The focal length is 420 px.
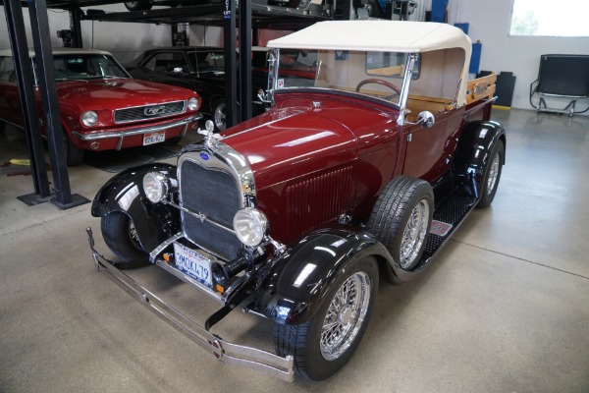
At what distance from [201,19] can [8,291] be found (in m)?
5.71

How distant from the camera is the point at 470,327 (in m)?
2.73

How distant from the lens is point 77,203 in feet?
15.1

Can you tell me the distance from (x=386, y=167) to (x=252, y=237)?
1.41m

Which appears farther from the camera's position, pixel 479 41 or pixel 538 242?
pixel 479 41

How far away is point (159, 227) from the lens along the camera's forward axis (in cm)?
288

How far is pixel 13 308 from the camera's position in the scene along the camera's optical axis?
2.87 m

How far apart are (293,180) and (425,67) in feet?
7.62

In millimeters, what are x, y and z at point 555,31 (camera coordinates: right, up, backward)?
(6967, 4396, -11234)

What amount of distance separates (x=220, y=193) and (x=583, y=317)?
2578 mm

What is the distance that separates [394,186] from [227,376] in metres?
1.57

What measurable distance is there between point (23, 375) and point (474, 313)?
2786 millimetres

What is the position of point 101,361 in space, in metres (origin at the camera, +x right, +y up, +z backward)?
(-1.11, -0.94, -2.41)

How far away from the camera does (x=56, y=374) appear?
91.2 inches

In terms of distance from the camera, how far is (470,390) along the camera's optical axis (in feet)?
7.30

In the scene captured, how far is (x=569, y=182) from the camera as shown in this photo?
18.6ft

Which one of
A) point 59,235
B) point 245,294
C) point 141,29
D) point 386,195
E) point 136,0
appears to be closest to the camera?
point 245,294

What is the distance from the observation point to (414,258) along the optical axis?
10.1ft

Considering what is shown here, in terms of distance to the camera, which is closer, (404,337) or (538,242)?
(404,337)

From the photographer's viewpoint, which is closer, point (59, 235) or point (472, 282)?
point (472, 282)

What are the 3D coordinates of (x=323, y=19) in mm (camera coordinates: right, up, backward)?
(503, 3077, -7297)

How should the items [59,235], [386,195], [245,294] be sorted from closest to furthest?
[245,294], [386,195], [59,235]

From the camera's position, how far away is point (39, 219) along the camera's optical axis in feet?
13.9
